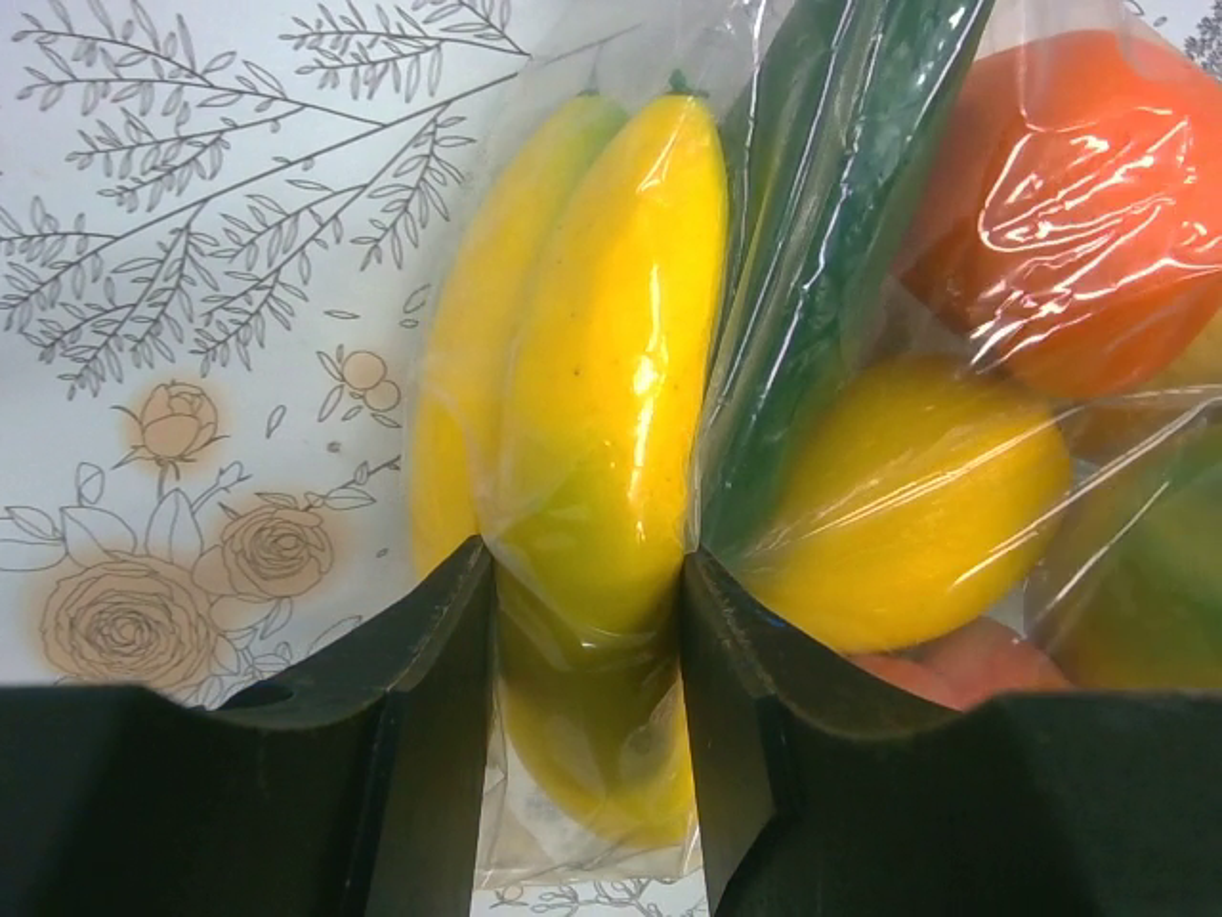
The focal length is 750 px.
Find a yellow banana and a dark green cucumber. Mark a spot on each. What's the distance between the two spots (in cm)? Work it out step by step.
Yellow banana: pixel (451, 449), depth ≈ 14.2 cm
Dark green cucumber: pixel (829, 138), depth ≈ 13.3 cm
Difference across the image ≈ 8.8 cm
Depth difference = 14.2 - 13.3 = 0.9 cm
Distance = √(difference across the image² + depth difference²) = √(8.8² + 0.9²) = 8.8 cm
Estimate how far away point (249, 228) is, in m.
0.17
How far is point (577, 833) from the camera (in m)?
0.15
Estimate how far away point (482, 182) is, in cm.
17.5
